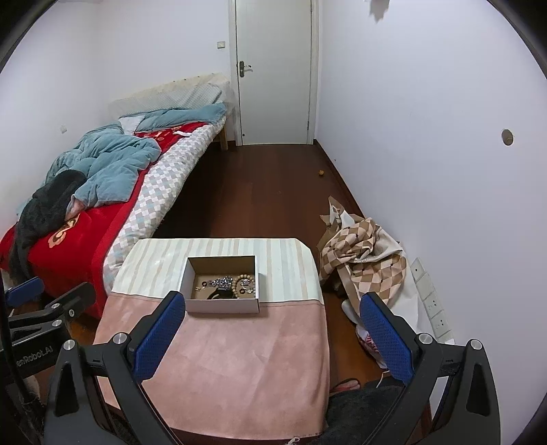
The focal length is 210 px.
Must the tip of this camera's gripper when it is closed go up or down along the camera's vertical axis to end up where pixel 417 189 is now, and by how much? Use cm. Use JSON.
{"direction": "up", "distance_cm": 21.4}

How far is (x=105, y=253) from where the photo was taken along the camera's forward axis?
0.527 meters

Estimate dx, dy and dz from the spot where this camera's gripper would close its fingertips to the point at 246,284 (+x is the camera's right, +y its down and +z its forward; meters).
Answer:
(-0.065, 0.096, 0.392)

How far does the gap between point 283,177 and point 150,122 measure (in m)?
1.504

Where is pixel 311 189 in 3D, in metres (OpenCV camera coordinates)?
(0.321, -0.346, 1.670)

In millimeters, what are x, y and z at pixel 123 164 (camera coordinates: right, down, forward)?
(-707, -321, 781)

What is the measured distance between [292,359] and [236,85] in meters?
2.421

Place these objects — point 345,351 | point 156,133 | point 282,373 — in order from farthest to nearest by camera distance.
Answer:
point 156,133
point 345,351
point 282,373

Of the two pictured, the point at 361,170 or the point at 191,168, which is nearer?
the point at 191,168

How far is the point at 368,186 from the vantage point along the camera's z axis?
1.202 m

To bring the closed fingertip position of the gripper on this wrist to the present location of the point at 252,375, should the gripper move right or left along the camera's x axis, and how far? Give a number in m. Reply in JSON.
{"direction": "left", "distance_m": 0.040}

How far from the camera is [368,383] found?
0.632m

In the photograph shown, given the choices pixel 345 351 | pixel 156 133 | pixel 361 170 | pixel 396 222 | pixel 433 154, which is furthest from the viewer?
pixel 156 133

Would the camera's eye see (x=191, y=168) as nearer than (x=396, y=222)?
No

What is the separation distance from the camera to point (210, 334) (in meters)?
0.423

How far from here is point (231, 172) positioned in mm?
1904

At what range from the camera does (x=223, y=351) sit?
0.396 meters

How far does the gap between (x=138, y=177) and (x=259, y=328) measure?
2.850ft

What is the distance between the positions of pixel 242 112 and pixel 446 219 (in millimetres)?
2251

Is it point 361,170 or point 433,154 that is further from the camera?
point 361,170

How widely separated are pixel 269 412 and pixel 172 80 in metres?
2.706

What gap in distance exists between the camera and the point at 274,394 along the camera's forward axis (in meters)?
0.329

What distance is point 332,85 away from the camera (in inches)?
59.17

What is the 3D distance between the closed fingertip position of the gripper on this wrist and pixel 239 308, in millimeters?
349

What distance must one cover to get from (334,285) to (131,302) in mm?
813

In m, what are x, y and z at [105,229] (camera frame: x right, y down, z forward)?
(-0.604, -0.010, 0.587)

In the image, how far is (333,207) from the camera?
1.085 metres
